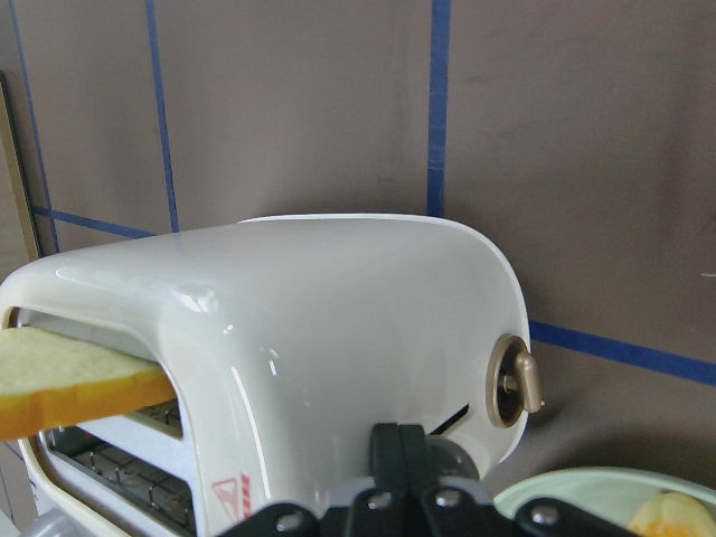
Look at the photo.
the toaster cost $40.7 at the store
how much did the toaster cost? $40.7
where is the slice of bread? it's sticking out of one of the toaster's slots.
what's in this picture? a white toaster with a slice of bread sticking out of a slot, on a brown surface marked with blue tape, with part of a pale green dish and a black gripper at the bottom.
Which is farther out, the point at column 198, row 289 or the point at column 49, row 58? The more distant is the point at column 49, row 58.
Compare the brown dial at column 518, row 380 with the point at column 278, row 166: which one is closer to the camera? The nearer one is the brown dial at column 518, row 380.
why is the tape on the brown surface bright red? it isn't red, the tape is blue.
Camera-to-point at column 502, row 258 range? It's 23.6 cm away.
